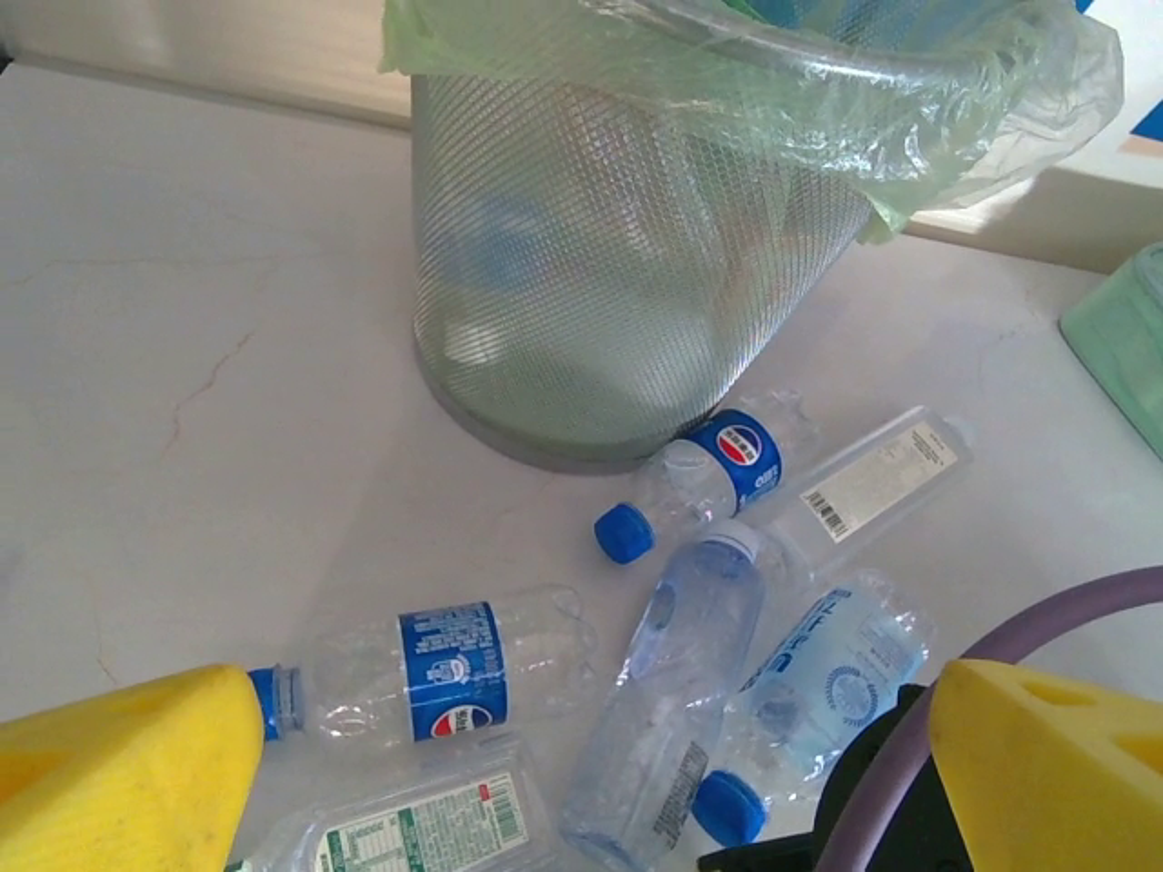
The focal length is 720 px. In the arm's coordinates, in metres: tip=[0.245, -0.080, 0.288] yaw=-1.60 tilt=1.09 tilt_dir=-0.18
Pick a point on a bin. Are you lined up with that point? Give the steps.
Bin: at (618, 273)
Spot straight below the gripper: (435, 857)
Offset right in the image ~ 0.039 m
Offset up in the image ~ 0.197 m
Image right, in the arm's axes = (cos(yaw), sin(yaw)) = (cos(-1.60), sin(-1.60)) = (-0.029, -1.000)
Image up, in the arm's axes = (-sin(yaw), cos(yaw)) = (1.000, -0.029)
Move = offset right * image right + offset up * image up = 0.039 * (-0.029, -1.000) + 0.197 * (1.000, -0.029) = (0.196, -0.045) m
Goal = tip + move = (0.245, -0.080) + (0.196, -0.045) = (0.441, -0.125) m
Distance to move = sqrt(0.196**2 + (-0.045)**2) = 0.201 m
Lined up (within 0.02 m)? 0.201 >= 0.02, so no
